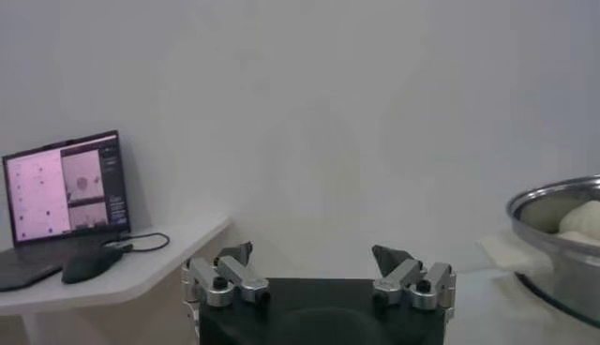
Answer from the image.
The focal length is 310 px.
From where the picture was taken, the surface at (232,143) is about seventy-two centimetres away.
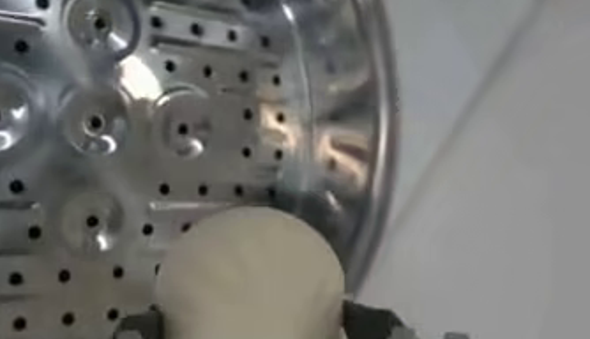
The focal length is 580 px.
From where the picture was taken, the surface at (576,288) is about forty-nine centimetres away.
